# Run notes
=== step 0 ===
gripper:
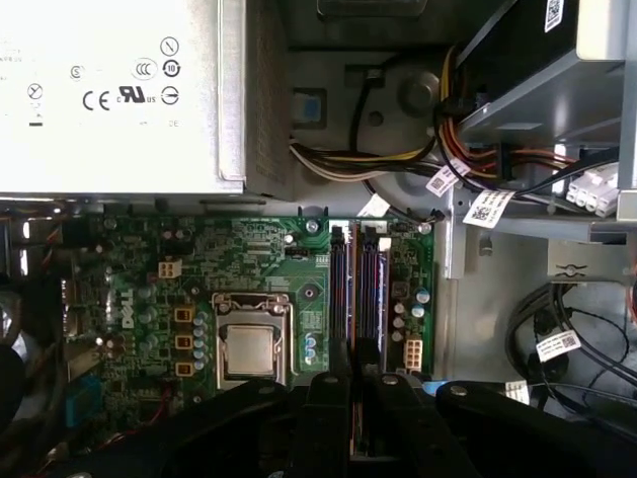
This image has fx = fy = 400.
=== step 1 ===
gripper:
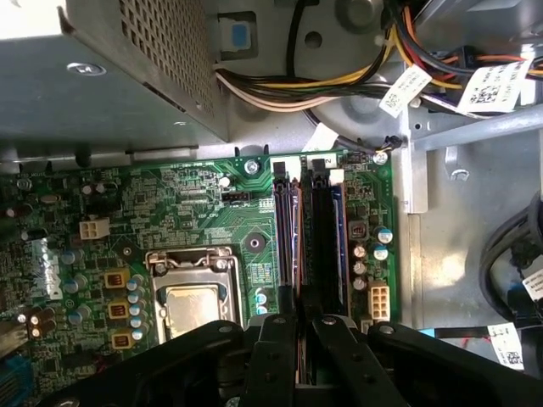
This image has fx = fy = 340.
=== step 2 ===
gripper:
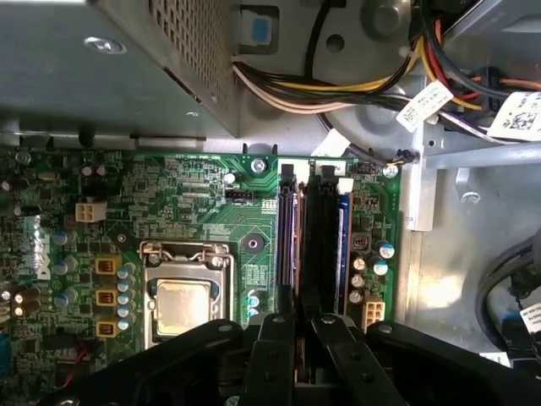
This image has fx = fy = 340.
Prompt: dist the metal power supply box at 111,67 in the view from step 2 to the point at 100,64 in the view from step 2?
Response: around 0.2 centimetres

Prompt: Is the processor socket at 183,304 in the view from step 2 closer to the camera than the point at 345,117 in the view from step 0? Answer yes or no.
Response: yes

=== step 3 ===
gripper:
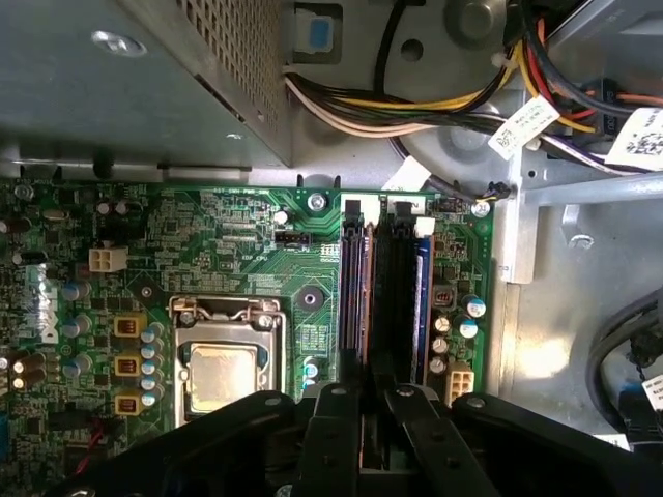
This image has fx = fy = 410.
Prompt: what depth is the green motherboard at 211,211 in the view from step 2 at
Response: around 18.6 centimetres

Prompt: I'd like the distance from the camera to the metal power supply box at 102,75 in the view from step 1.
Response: around 6.5 centimetres

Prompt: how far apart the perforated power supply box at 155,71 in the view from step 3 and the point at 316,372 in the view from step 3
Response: around 15.0 centimetres

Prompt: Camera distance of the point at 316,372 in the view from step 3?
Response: around 18.7 centimetres

